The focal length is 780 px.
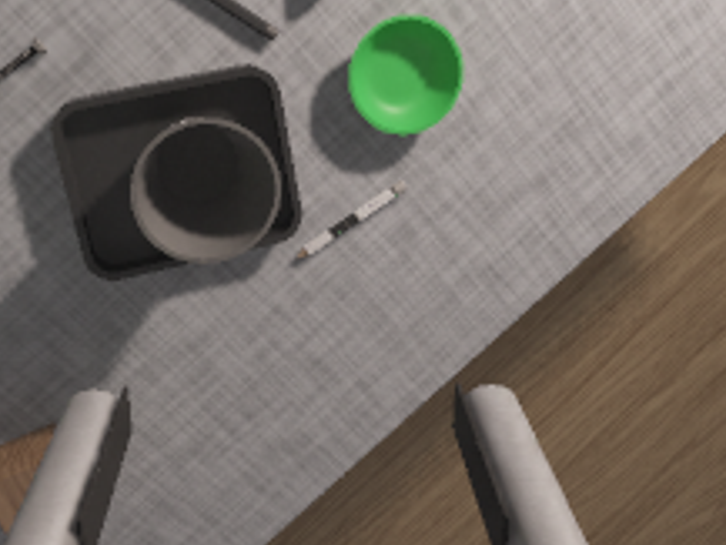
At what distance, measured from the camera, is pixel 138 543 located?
1.909 feet

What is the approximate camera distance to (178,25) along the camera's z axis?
18.25 inches

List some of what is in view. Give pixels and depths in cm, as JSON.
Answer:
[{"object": "cup", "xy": [205, 192], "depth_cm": 49.8}, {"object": "bowl", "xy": [406, 75], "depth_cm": 51.1}, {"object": "tray", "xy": [118, 135], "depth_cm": 47.4}]

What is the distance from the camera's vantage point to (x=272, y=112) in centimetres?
49.3

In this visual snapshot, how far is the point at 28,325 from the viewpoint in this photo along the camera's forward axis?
504 millimetres

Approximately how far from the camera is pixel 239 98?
0.487 m
